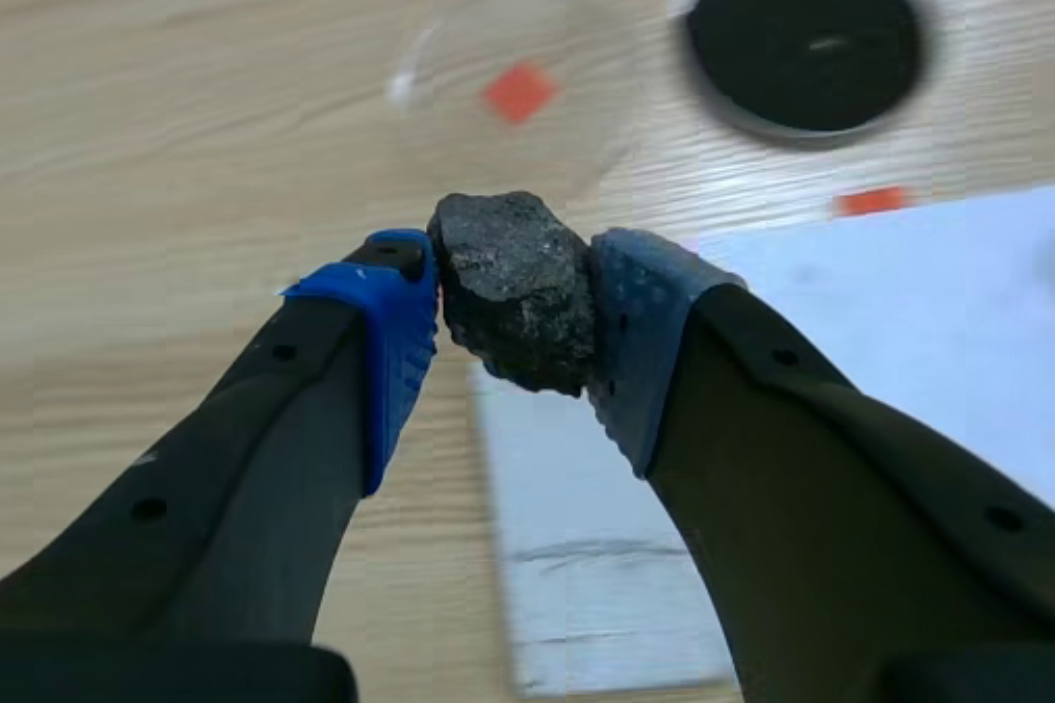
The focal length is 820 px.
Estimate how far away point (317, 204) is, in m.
0.29
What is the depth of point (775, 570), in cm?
9.1
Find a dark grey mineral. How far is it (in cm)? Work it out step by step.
Pixel: (512, 267)
Endpoints: (504, 194), (521, 386)
Apparent size = √((521 − 504)² + (386 − 194)²) = 193 px
Physical size ≈ 3.1 cm
Distance = focal length × physical size ÷ apparent size = 820 × 3.1 ÷ 193 = 13.2 cm
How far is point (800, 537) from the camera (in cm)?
8.5
